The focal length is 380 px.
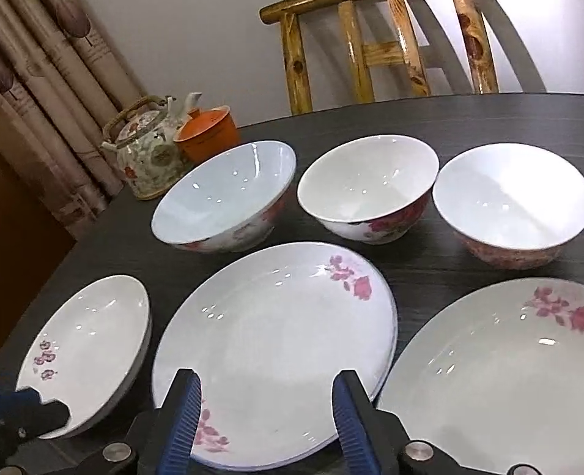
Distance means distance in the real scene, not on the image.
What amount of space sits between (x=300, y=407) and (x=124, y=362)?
6.64 inches

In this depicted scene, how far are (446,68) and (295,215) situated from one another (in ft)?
1.458

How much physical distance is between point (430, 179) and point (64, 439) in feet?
1.167

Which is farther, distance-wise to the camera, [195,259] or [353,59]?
[353,59]

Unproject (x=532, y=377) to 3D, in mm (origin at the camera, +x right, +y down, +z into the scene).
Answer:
(131, 70, 163)

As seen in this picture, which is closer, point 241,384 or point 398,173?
point 241,384

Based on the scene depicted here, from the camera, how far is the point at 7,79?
63.5 centimetres

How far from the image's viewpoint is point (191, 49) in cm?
75.9

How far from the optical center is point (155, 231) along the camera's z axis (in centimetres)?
32.0

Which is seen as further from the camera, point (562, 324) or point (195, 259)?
point (195, 259)

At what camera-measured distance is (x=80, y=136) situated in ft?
2.650

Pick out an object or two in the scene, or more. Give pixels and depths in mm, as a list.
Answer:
- large bowl (223,198): 364 mm
- wooden chair (388,39): 557 mm
- medium bowl (367,186): 306 mm
- small bowl (513,201): 235 mm

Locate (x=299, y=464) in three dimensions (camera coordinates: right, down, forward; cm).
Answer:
(0.6, 12.0, 17.6)

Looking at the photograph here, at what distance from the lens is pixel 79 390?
281 mm

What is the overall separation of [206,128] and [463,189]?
32.6cm

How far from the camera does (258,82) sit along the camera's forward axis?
75.7cm

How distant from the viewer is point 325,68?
25.48 inches

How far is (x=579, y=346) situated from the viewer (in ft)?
0.516
